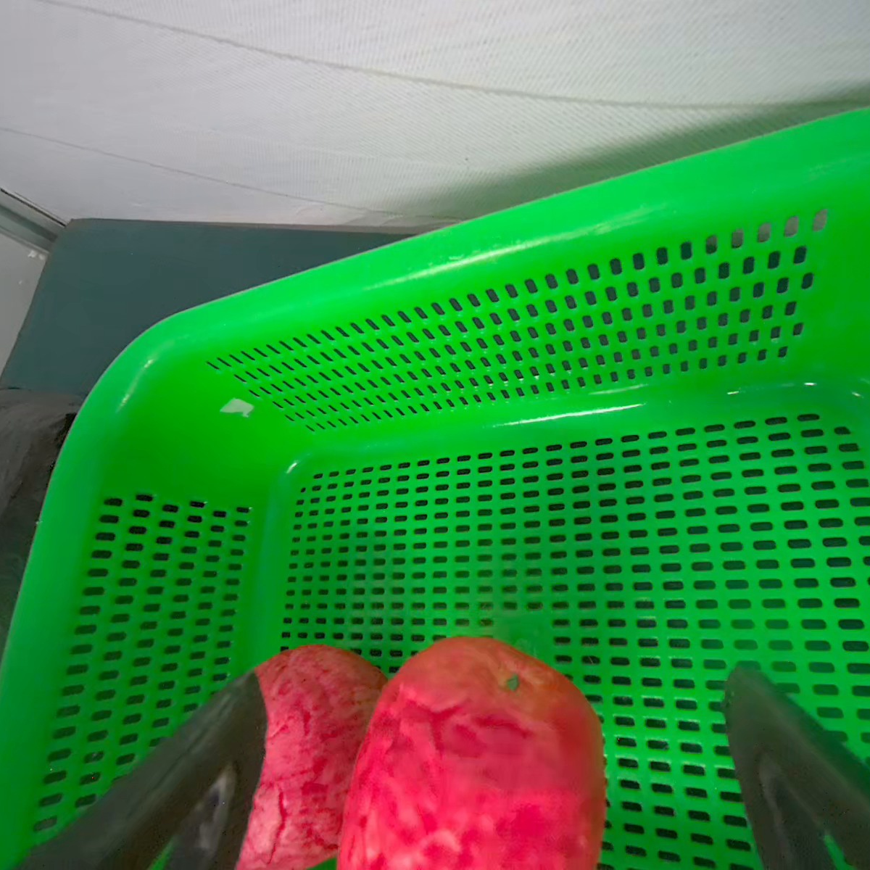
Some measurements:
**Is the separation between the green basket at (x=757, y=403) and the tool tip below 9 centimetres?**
No

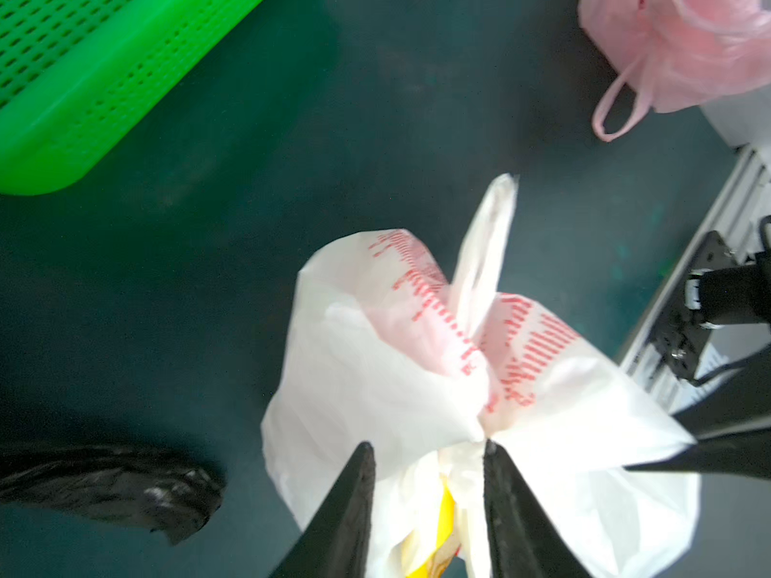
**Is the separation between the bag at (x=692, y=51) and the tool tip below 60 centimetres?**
Yes

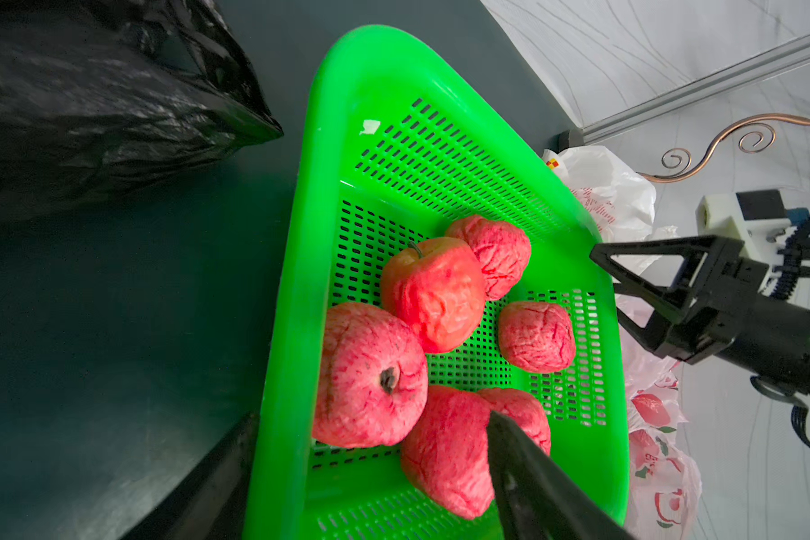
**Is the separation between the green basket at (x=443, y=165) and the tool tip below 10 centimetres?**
No

